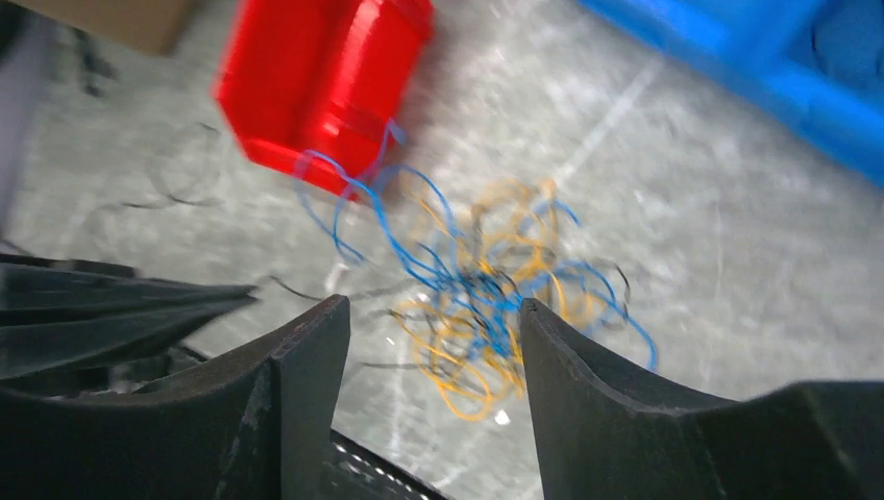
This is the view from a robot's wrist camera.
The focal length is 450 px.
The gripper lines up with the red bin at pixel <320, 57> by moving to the left.
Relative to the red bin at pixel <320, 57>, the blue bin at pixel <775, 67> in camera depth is closer.
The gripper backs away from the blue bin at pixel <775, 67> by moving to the left.
